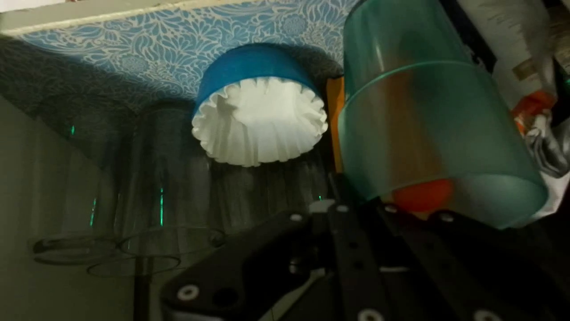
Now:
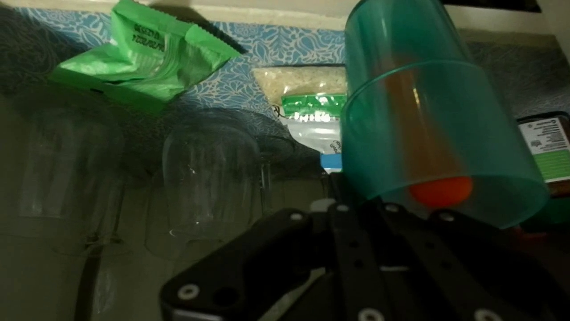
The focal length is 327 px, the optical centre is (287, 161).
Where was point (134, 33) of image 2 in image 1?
out of view
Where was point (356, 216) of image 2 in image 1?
on the gripper
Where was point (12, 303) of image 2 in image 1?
out of view
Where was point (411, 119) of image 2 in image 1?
moved
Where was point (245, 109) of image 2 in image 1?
out of view
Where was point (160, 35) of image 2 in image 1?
out of view
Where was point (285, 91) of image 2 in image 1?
out of view
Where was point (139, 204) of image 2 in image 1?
out of view
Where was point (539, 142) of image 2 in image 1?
out of view
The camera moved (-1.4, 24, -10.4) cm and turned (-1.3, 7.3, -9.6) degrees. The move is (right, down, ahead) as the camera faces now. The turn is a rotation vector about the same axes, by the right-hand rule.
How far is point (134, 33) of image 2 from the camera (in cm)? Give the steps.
Match in image 1: out of view, so can't triangulate
Estimated depth ≈ 18.4 cm
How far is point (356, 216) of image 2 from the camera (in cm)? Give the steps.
Match in image 1: it moves with the camera, so can't triangulate
Estimated depth ≈ 12.4 cm
